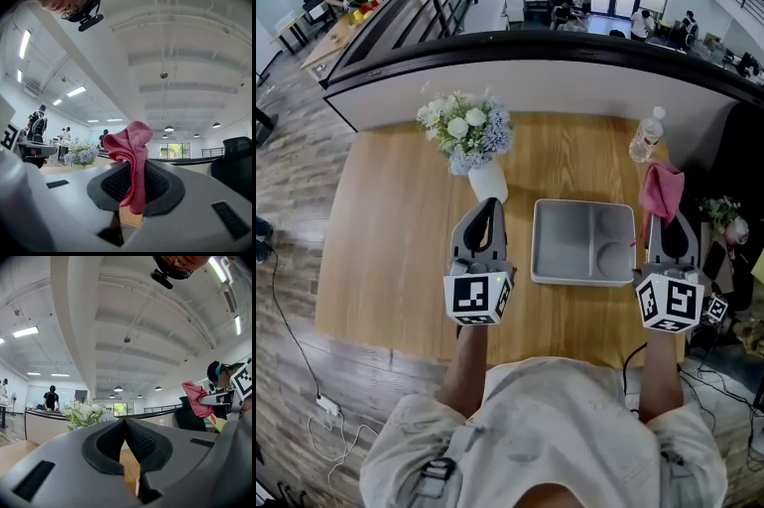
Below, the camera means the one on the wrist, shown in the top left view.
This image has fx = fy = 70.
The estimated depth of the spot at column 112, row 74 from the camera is 1.40 m.
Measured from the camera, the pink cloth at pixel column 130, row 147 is 0.10 m away.
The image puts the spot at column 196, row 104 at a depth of 2.92 m.
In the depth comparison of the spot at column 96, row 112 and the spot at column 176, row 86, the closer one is the spot at column 176, row 86.
